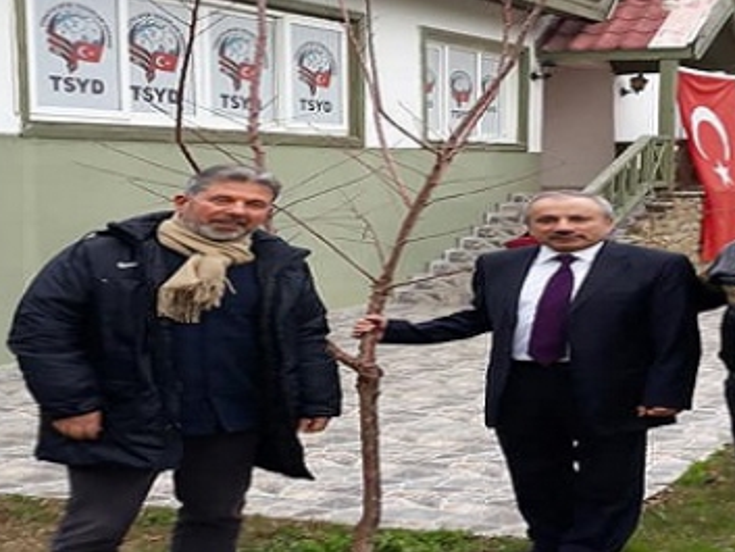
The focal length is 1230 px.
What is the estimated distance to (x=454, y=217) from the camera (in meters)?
13.6

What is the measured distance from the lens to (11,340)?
3.32m

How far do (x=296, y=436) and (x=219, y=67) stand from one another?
713 centimetres

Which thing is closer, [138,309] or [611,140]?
[138,309]

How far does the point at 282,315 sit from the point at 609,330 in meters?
1.05

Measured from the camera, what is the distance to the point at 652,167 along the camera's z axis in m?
14.2

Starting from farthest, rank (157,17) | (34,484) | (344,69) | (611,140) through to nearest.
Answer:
(611,140)
(344,69)
(157,17)
(34,484)

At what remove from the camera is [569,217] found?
12.8 ft

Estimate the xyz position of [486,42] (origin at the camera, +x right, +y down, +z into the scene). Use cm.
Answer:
(136, -268, 1401)

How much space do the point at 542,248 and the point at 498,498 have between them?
5.62 ft

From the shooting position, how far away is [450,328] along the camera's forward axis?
4.19 metres

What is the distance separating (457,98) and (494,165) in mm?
1007

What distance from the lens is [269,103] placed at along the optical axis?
10.9m

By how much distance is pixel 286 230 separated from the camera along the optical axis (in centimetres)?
1106

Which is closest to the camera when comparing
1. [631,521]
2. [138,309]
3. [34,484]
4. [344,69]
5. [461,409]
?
[138,309]

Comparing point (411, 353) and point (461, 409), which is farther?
point (411, 353)

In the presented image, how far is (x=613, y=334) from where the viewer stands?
12.7ft

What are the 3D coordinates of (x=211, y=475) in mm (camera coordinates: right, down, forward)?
(-451, 582, 3671)

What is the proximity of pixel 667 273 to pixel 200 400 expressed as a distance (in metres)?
1.49

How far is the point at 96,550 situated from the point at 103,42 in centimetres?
645

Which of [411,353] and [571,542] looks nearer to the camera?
[571,542]

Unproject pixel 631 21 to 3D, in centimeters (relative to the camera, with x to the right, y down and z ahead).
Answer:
(325, -313, 1484)

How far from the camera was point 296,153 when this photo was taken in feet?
36.7
